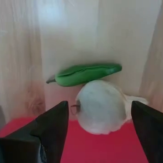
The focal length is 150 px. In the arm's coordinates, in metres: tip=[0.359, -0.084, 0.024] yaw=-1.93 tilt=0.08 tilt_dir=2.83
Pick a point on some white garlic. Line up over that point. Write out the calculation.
White garlic: at (101, 106)
Where the gripper would land: (100, 108)
Gap right in the image ≈ 0.001 m
Gap up in the image ≈ 0.004 m
Image right, in the arm's axes = (cos(yaw), sin(yaw)) = (cos(-1.93), sin(-1.93)) = (-0.352, -0.936)
Image up, in the arm's axes = (-sin(yaw), cos(yaw)) = (0.936, -0.352)
Move = gap right × image right + gap up × image up = 0.001 × (-0.352, -0.936) + 0.004 × (0.936, -0.352) = (0.003, -0.002) m
New position = tip + move = (0.359, -0.084) + (0.003, -0.002) = (0.362, -0.086) m
Length of the move = √(0.003² + (-0.002)²) = 0.004 m
Lined up to begin with (within 0.02 m)? 0.004 < 0.02, so yes
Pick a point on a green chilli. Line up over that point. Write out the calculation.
Green chilli: at (85, 74)
Where the gripper would land: (100, 108)
Gap right in the image ≈ -0.011 m
Gap up in the image ≈ 0.021 m
Image right, in the arm's axes = (cos(yaw), sin(yaw)) = (cos(-1.93), sin(-1.93)) = (-0.352, -0.936)
Image up, in the arm's axes = (-sin(yaw), cos(yaw)) = (0.936, -0.352)
Move = gap right × image right + gap up × image up = -0.011 × (-0.352, -0.936) + 0.021 × (0.936, -0.352) = (0.024, 0.003) m
New position = tip + move = (0.359, -0.084) + (0.024, 0.003) = (0.383, -0.081) m
Length of the move = √(0.024² + 0.003²) = 0.024 m
Lined up to begin with (within 0.02 m)? 0.024 ≥ 0.02, so no
